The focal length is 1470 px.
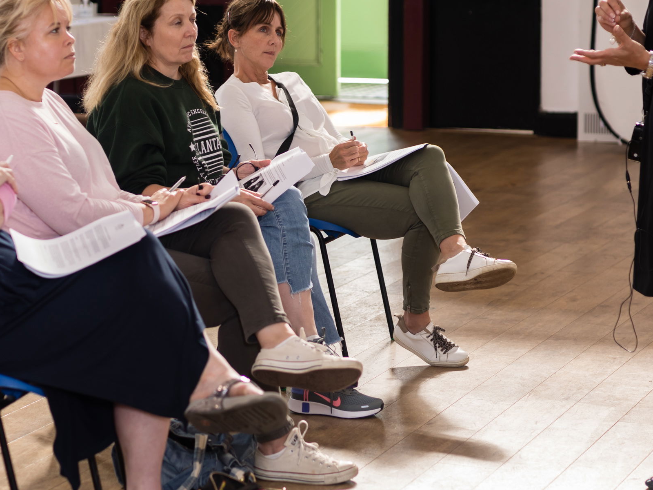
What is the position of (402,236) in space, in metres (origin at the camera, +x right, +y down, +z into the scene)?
(0.24, -0.03, 4.69)

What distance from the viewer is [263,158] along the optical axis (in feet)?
14.0

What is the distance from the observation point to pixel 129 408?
3084 millimetres

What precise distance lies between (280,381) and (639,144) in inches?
39.8

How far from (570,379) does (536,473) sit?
84 cm

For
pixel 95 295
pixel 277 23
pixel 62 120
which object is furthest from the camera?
pixel 277 23

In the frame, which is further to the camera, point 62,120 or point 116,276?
point 62,120

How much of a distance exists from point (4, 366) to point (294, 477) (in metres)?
0.93

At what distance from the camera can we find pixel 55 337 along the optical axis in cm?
293

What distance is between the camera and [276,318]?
348 cm

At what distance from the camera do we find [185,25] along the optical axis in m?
3.88

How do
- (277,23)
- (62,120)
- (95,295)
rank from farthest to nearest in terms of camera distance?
(277,23), (62,120), (95,295)

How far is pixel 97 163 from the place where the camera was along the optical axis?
3514 mm

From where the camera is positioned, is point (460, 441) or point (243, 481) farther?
point (460, 441)

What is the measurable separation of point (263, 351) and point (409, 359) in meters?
1.36

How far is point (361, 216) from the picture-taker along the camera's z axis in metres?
4.55

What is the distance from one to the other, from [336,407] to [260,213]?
62 centimetres

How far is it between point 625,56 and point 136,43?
131 centimetres

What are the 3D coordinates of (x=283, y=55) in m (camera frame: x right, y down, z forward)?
(-0.34, -1.49, 11.55)

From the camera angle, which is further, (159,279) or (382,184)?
(382,184)

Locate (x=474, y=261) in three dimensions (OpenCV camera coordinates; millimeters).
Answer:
(444, 50, 4478)

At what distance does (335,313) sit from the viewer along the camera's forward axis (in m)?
4.63

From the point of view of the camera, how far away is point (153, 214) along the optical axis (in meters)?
3.55
